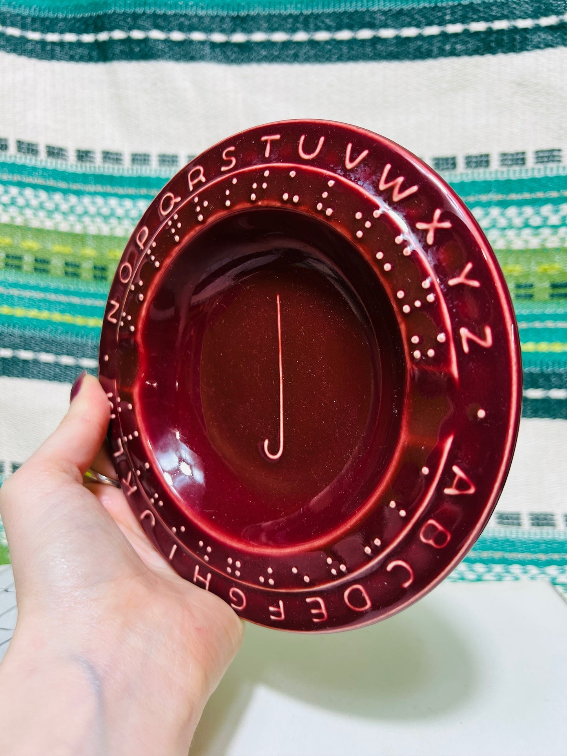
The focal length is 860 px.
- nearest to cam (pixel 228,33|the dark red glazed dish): the dark red glazed dish
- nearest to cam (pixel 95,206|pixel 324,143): pixel 324,143
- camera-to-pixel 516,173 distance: 411 mm
